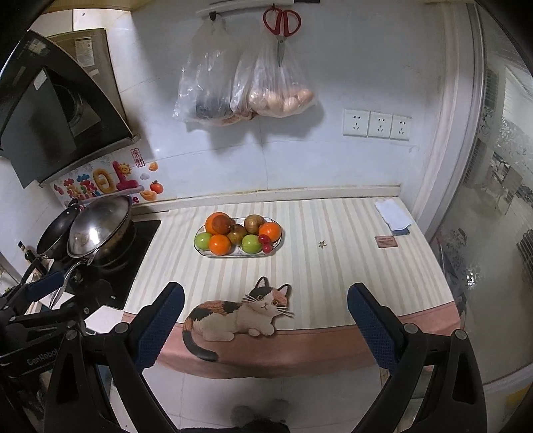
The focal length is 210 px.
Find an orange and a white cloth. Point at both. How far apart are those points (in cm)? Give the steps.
Orange: pixel (219, 242), depth ≈ 56.4 cm
White cloth: pixel (393, 214), depth ≈ 63.6 cm
Gap across the image ≈ 59.4 cm
Depth gap = 63.6 - 56.4 = 7.2 cm
Distance = √(gap across the image² + depth gap²) = √(59.4² + 7.2²) = 59.8 cm
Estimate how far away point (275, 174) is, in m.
0.712
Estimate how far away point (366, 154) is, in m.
0.631
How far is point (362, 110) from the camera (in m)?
0.517
